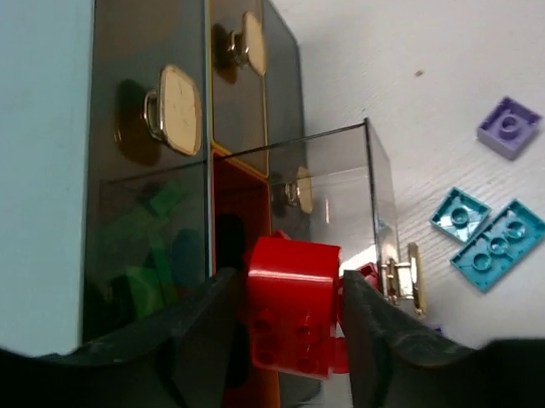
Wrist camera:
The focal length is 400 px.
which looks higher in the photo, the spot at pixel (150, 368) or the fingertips the fingertips
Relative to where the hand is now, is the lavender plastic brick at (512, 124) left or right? right
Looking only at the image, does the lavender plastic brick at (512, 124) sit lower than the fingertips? no
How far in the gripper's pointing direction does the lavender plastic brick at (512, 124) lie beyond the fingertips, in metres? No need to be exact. 0.17
